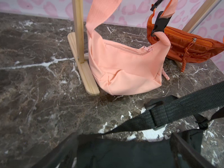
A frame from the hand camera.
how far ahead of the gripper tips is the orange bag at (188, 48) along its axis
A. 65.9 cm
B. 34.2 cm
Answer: B
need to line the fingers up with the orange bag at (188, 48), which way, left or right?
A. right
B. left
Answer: A
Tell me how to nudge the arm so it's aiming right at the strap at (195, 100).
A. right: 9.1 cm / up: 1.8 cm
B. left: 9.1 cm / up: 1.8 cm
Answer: A
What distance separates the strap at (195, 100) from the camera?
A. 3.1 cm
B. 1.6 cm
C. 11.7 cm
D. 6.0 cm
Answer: C
